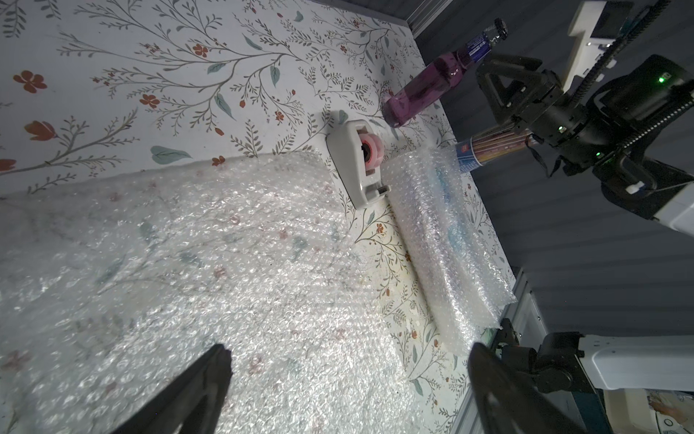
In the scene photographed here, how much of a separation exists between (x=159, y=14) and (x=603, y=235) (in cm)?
89.6

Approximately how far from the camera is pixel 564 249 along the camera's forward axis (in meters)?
0.635

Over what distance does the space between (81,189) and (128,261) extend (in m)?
0.064

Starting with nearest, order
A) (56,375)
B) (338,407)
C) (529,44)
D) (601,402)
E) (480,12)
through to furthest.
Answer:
(56,375) < (338,407) < (529,44) < (480,12) < (601,402)

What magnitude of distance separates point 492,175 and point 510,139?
0.239 meters

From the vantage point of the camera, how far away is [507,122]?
0.334m

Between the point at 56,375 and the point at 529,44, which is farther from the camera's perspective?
the point at 529,44

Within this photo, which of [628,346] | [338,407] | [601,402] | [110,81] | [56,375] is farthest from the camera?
[601,402]

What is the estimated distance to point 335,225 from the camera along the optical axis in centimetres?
34.3

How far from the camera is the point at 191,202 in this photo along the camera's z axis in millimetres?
239

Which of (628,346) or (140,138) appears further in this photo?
(628,346)

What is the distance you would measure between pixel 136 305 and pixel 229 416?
121mm

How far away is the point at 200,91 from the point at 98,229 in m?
0.164

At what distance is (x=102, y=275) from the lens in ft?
0.627

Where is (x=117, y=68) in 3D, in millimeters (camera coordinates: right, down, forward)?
(-216, -131, 230)

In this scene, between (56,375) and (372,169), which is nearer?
(56,375)

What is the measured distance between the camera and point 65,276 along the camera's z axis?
0.179m

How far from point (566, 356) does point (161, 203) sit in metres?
0.599

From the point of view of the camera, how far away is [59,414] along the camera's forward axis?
16.3 cm

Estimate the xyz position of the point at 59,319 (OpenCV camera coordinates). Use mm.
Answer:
(-203, 68, 173)

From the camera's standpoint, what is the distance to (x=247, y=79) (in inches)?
12.31

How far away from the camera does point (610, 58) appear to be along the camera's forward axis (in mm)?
269

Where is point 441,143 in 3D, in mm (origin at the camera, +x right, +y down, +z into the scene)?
(234, -170, 603)
